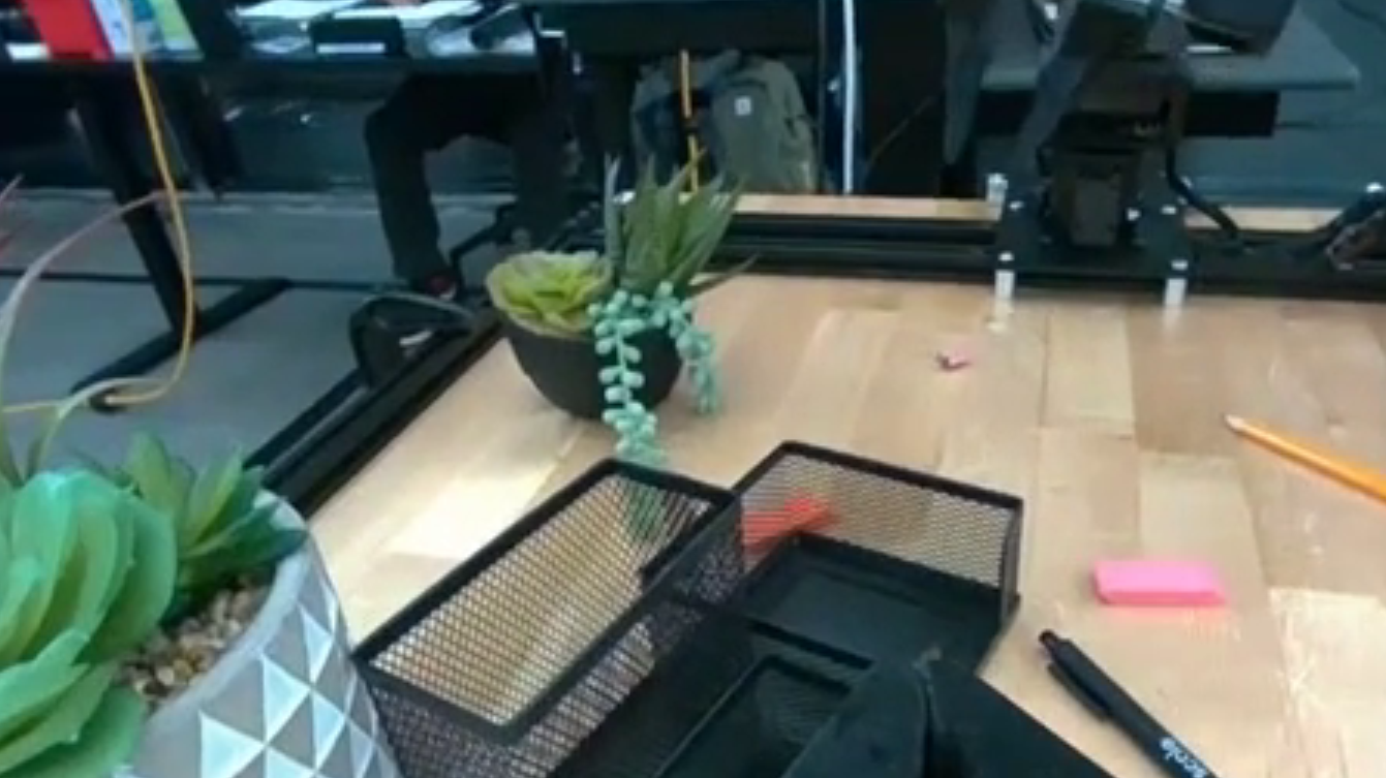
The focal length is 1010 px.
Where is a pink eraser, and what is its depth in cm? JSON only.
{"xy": [1133, 581], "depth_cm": 39.8}
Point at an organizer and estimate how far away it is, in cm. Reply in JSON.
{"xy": [615, 674], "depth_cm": 25.6}
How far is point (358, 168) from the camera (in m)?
3.52
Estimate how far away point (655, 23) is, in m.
0.95
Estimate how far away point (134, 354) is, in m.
2.54
